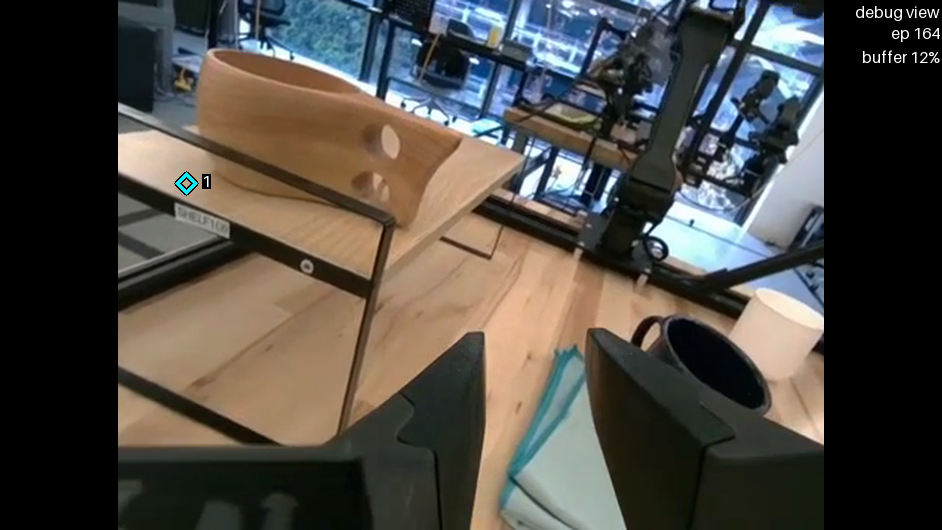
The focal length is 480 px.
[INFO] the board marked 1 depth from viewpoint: 264 mm.
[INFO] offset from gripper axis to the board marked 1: Left 178 mm and up 9 mm.
